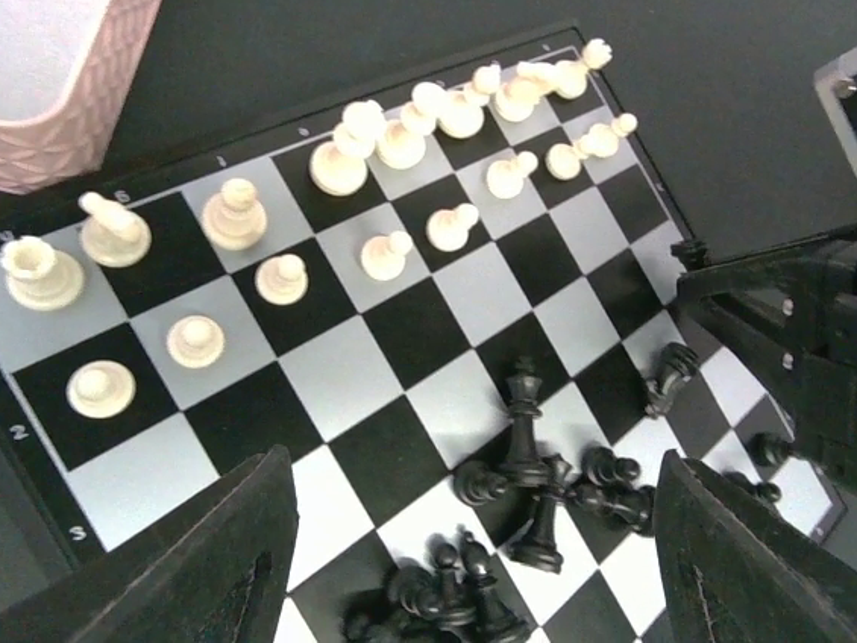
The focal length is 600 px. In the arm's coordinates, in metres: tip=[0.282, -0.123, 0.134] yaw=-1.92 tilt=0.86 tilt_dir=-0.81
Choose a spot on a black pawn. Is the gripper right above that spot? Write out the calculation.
Black pawn: at (480, 484)
Going straight down, the gripper lands at: (322, 477)
Gap right in the picture ≈ 0.052 m
Gap up in the picture ≈ -0.001 m
Picture right, in the arm's axes = (cos(yaw), sin(yaw)) = (cos(-1.92), sin(-1.92)) = (-0.342, -0.940)
Picture up, in the arm's axes = (-sin(yaw), cos(yaw)) = (0.940, -0.342)
Move = gap right × picture right + gap up × picture up = 0.052 × (-0.342, -0.940) + (-0.001) × (0.940, -0.342) = (-0.019, -0.049) m
New position = tip + move = (0.282, -0.123) + (-0.019, -0.049) = (0.263, -0.172) m
Distance to move = √((-0.019)² + (-0.049)²) = 0.053 m
Lined up (within 0.02 m)? 0.053 ≥ 0.02, so no
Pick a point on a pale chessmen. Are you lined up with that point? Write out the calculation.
Pale chessmen: at (44, 278)
Going straight down, the gripper lands at: (322, 477)
Gap right in the picture ≈ -0.082 m
Gap up in the picture ≈ 0.051 m
Picture right, in the arm's axes = (cos(yaw), sin(yaw)) = (cos(-1.92), sin(-1.92)) = (-0.342, -0.940)
Picture up, in the arm's axes = (-sin(yaw), cos(yaw)) = (0.940, -0.342)
Move = gap right × picture right + gap up × picture up = -0.082 × (-0.342, -0.940) + 0.051 × (0.940, -0.342) = (0.076, 0.060) m
New position = tip + move = (0.282, -0.123) + (0.076, 0.060) = (0.358, -0.063) m
Distance to move = √(0.076² + 0.060²) = 0.097 m
Lined up (within 0.02 m)? 0.097 ≥ 0.02, so no
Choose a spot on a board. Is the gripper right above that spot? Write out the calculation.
Board: at (375, 378)
Going straight down, the gripper lands at: (322, 477)
Gap right in the picture ≈ 0.015 m
Gap up in the picture ≈ 0.033 m
Picture right, in the arm's axes = (cos(yaw), sin(yaw)) = (cos(-1.92), sin(-1.92)) = (-0.342, -0.940)
Picture up, in the arm's axes = (-sin(yaw), cos(yaw)) = (0.940, -0.342)
Move = gap right × picture right + gap up × picture up = 0.015 × (-0.342, -0.940) + 0.033 × (0.940, -0.342) = (0.026, -0.025) m
New position = tip + move = (0.282, -0.123) + (0.026, -0.025) = (0.308, -0.148) m
Distance to move = √(0.026² + (-0.025)²) = 0.036 m
Lined up (within 0.02 m)? 0.036 ≥ 0.02, so no
